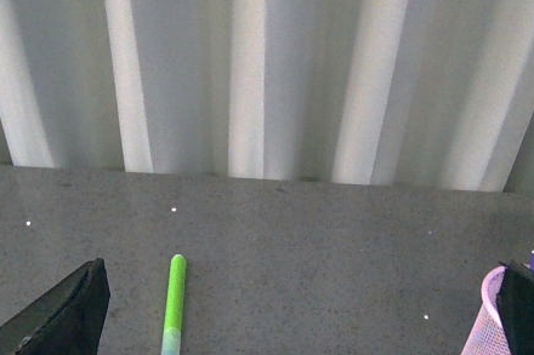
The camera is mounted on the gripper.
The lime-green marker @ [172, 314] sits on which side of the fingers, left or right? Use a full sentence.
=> Relative to the end effector, the lime-green marker @ [172, 314] falls on the left.
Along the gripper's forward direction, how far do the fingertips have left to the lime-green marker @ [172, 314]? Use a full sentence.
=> Depth-wise, along the approach, the lime-green marker @ [172, 314] lies in front of the fingers by 0.243 m.
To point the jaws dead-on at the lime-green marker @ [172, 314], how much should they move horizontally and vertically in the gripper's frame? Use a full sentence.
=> The in-plane displacement from the gripper axis to the lime-green marker @ [172, 314] amounts to 0.083 m left and 0.258 m down.
